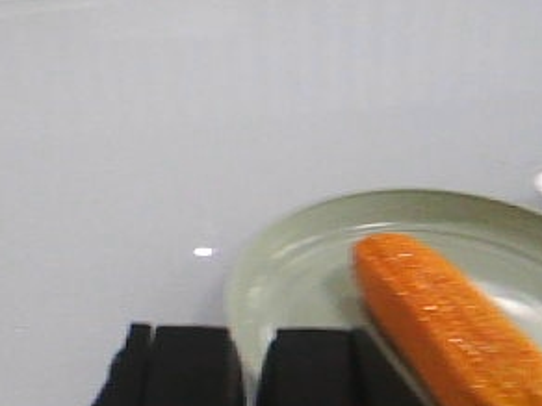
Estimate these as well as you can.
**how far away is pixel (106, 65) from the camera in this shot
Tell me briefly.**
It's roughly 712 mm from the lens.

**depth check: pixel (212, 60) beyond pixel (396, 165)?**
yes

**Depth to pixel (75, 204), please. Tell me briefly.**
The camera is 540 mm from pixel (75, 204).

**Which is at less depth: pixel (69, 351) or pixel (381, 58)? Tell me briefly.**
Closer: pixel (69, 351)

